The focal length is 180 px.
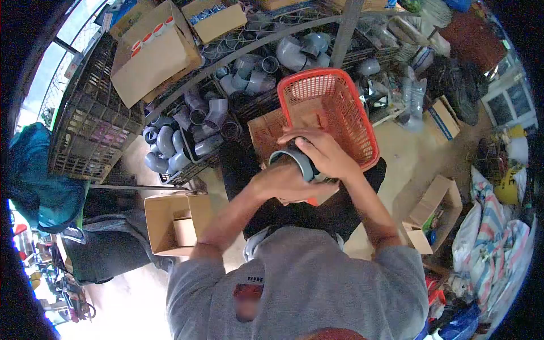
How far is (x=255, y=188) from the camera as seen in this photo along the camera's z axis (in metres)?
0.347

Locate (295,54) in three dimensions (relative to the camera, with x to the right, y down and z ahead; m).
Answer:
(0.098, -0.630, 0.776)

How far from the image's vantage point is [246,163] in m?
0.939

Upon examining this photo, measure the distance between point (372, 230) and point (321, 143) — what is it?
0.253 metres

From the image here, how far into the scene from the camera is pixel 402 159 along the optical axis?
3.331 feet

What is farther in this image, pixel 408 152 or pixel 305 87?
pixel 408 152

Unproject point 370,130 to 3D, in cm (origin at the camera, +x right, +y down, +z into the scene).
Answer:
(35.3, -15.9, 58.2)

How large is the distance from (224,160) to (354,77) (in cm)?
95.0

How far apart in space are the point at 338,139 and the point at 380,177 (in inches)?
11.75

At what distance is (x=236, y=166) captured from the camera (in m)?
0.941

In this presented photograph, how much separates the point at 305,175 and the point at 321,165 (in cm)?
3.6

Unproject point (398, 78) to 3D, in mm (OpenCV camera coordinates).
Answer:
(892, -695, 911)

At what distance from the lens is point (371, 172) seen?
2.033ft

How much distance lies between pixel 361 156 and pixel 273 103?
1.670 ft

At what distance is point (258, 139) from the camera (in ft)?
2.847

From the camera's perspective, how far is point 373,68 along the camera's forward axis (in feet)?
2.945

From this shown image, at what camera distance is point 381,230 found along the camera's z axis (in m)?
0.357

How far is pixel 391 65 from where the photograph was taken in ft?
2.927

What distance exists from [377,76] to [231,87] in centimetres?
95.6
